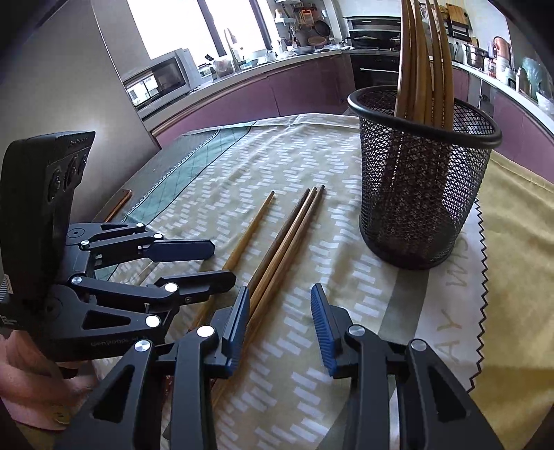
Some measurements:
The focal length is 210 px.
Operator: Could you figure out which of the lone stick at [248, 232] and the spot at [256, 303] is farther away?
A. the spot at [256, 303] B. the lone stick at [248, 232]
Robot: B.
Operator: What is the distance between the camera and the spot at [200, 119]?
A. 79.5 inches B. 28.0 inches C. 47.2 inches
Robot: B.
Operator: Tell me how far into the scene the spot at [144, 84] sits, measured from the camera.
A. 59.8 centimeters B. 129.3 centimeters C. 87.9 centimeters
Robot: A.
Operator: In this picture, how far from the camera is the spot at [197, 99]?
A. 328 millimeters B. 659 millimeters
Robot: B.
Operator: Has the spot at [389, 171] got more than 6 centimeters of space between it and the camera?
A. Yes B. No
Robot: A.
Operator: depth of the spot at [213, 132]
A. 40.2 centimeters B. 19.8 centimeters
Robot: A.
